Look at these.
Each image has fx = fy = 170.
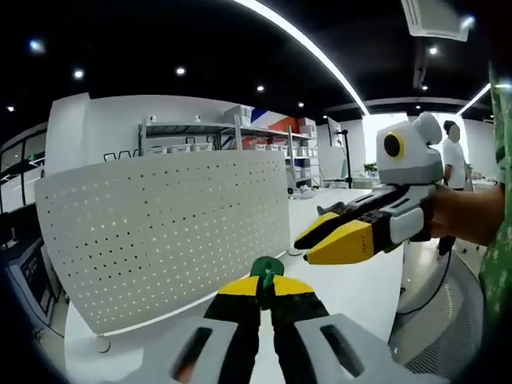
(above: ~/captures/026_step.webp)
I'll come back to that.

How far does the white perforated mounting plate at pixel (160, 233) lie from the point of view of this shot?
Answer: 308 millimetres
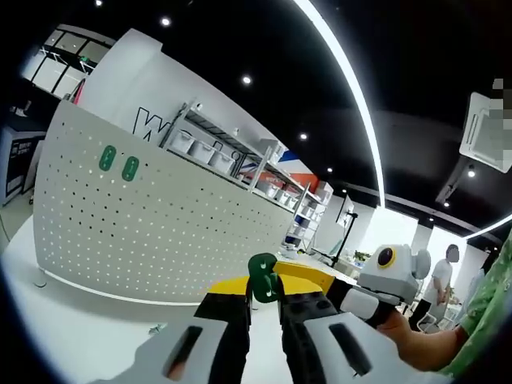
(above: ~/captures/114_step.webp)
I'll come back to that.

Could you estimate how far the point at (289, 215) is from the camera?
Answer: 565 millimetres
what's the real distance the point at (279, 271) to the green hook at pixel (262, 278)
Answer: 14 millimetres
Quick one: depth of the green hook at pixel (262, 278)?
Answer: 122 millimetres
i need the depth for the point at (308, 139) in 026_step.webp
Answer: 4668 millimetres
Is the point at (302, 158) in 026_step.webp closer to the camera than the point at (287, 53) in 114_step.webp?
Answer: No
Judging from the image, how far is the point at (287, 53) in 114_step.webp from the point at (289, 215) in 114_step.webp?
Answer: 2276 millimetres
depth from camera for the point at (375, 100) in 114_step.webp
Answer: 1697 millimetres
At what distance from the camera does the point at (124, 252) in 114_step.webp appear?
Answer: 260 millimetres
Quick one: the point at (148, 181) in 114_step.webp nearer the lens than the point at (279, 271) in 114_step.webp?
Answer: No
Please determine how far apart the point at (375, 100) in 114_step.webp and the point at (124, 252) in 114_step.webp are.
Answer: 2780 millimetres
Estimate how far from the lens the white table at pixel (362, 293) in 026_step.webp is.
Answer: 312 millimetres
